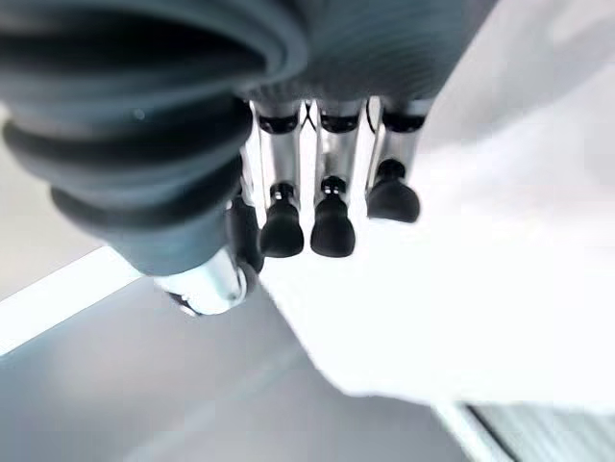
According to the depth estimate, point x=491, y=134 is 17.5 centimetres from the camera.
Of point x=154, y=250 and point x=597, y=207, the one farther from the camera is point x=597, y=207.
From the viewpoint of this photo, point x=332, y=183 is 13.4 centimetres away.
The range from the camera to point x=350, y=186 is 13.8 centimetres.
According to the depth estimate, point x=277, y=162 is 13.0 centimetres from the camera.
